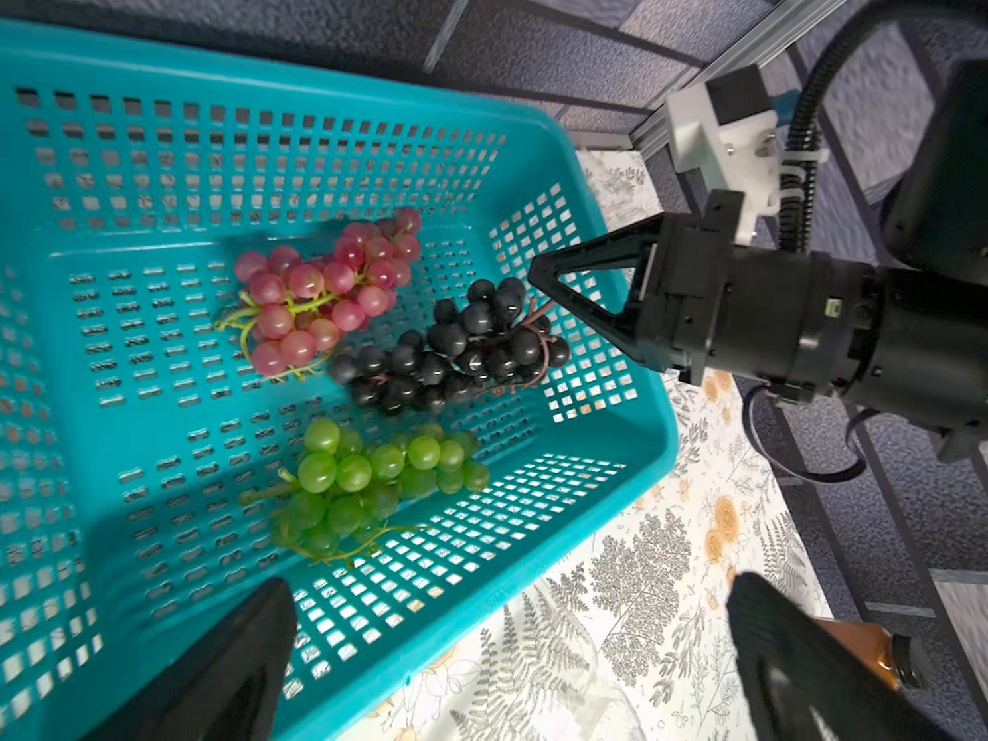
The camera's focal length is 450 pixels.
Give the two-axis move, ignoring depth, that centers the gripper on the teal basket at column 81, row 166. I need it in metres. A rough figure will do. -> left: 0.19 metres, then up: 0.06 metres
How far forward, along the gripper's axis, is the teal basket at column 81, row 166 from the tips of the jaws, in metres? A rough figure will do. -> 0.15 metres
